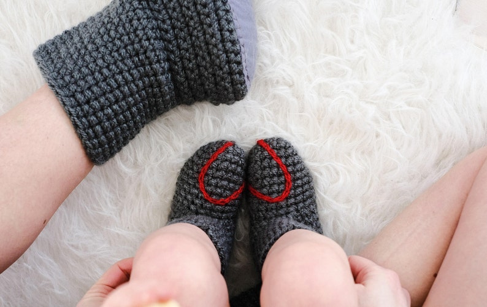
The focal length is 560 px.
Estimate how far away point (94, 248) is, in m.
0.501
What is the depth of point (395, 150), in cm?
48.7
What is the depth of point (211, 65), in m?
0.450
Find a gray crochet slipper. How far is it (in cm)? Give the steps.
Pixel: (211, 193)
Opposite edges: (214, 142), (221, 271)
Apparent size = sqrt((221 - 214)^2 + (271 - 142)^2) = 129 px
True size ≈ 11.0 cm
Depth = focal length * true size / apparent size = 560 * 11.0 / 129 = 47.8 cm
